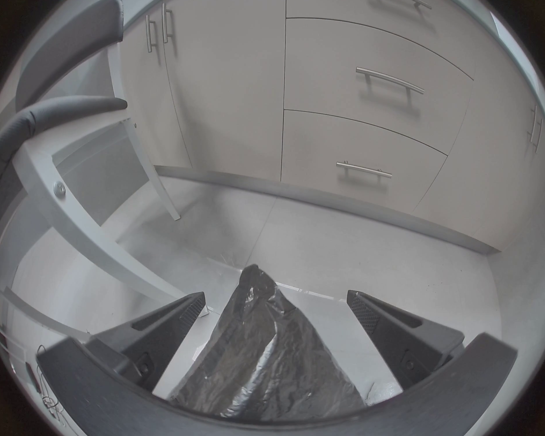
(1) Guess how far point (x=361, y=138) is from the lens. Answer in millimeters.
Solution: 307 mm
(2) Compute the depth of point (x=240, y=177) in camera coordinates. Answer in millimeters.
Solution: 609 mm
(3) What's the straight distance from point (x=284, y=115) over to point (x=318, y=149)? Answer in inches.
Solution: 5 in
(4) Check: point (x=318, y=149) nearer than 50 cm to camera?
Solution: yes
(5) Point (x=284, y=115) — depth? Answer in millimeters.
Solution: 332 mm
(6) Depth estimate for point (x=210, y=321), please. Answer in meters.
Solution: 0.30 m
